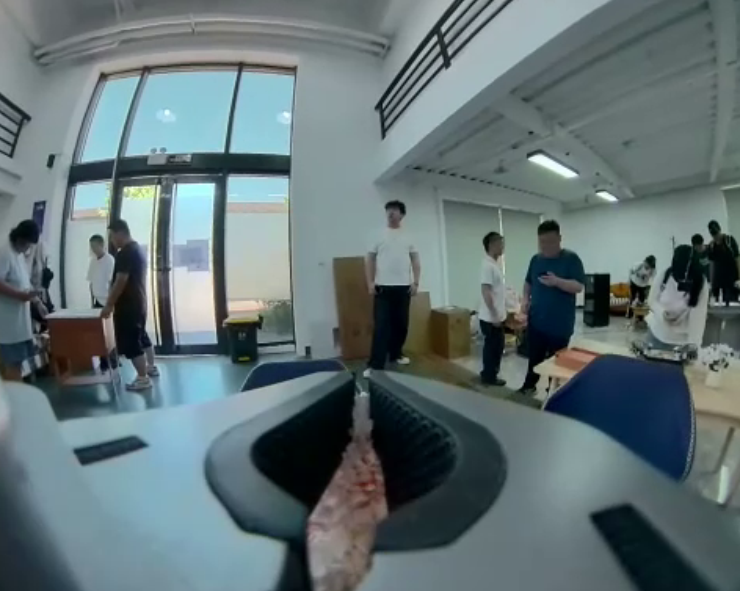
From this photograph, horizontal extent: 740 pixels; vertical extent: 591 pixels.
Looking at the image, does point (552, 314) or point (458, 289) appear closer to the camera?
point (552, 314)

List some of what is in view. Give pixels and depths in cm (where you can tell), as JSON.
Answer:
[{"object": "hall", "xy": [392, 281], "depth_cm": 250.0}, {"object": "pink strip", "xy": [345, 508]}]

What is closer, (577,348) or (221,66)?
(577,348)

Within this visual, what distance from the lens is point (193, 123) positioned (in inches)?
90.27

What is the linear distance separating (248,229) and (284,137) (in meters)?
1.459

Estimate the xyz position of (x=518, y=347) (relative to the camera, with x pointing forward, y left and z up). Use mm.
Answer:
(3220, -2203, -821)

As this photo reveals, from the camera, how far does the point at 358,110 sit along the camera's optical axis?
294.7 centimetres

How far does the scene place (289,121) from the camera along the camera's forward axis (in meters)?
2.807

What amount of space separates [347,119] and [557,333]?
3739mm

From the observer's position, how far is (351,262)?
2.940 metres

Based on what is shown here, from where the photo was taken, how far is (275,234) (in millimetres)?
3024

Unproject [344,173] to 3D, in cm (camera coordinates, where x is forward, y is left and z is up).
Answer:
(300.4, 36.3, 170.4)

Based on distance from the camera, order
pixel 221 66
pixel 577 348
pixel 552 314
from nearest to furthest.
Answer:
pixel 577 348
pixel 552 314
pixel 221 66

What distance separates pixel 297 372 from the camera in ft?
2.356

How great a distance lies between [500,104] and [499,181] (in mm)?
2640

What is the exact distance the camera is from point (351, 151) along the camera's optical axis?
300.0 centimetres

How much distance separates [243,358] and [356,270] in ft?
5.915

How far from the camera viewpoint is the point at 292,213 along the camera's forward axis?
285.8cm
